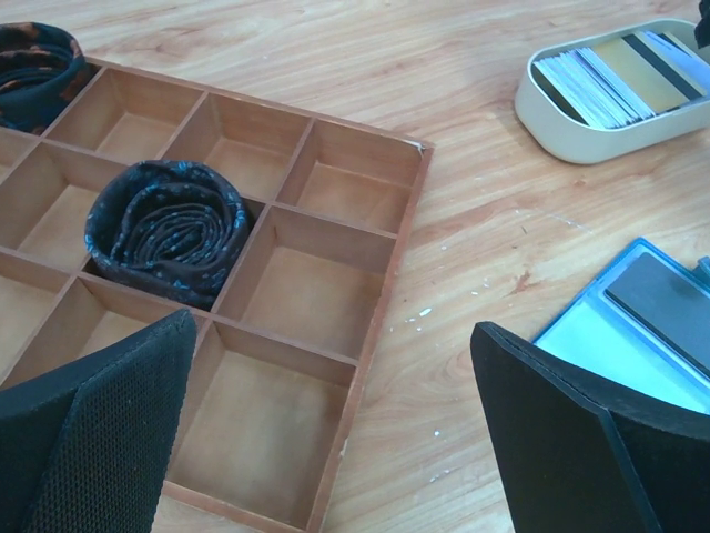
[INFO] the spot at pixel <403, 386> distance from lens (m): 0.297
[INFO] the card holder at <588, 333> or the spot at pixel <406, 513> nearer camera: spot at pixel <406, 513>
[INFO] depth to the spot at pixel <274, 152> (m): 0.380
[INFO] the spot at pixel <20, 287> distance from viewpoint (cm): 30.4
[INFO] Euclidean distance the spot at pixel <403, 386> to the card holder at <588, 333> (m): 0.123
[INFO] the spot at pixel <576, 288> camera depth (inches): 13.4
